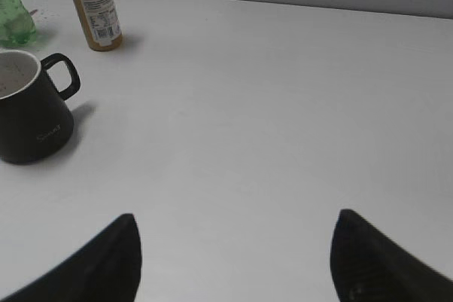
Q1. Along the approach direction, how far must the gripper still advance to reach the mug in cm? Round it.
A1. About 26 centimetres.

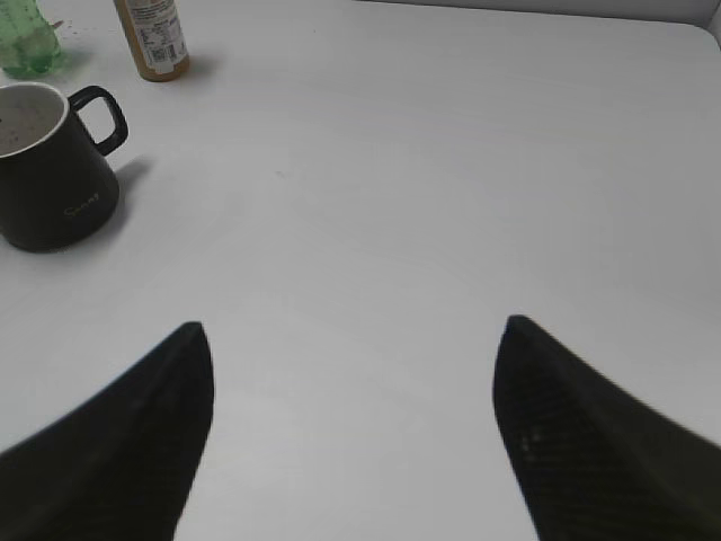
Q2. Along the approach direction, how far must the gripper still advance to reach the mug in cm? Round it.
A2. About 26 centimetres.

